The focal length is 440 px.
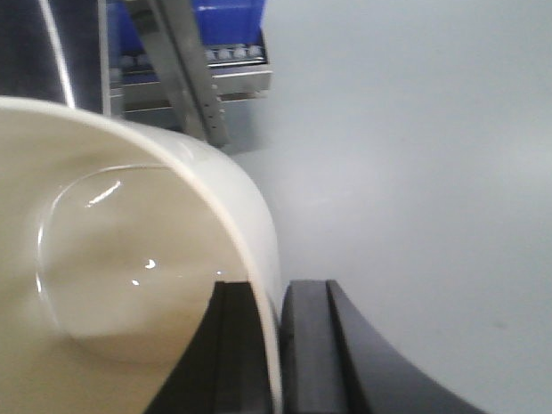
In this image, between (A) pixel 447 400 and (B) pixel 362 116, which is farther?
(B) pixel 362 116

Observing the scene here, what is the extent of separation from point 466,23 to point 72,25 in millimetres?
1323

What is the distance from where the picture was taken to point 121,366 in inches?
7.07

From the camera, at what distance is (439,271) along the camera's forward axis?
1.102 m

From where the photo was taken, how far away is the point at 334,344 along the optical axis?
0.298 feet

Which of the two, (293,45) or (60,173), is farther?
(293,45)

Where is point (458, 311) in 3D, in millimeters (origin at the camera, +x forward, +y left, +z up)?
(1071, -435, -249)

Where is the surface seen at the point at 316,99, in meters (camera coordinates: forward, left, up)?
(1.262, -0.117, 0.311)

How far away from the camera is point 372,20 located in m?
1.368

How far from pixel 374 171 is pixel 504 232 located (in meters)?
0.361

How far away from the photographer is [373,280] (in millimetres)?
1087

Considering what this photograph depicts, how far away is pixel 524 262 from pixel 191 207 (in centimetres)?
115.1

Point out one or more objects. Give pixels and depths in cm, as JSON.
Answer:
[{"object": "white bin", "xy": [105, 262], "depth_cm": 18.2}]

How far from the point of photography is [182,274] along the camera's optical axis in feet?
0.611

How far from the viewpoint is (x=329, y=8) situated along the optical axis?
1.381 m

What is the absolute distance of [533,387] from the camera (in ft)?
3.339

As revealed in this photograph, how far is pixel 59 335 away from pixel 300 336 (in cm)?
12.7

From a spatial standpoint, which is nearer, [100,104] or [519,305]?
[100,104]
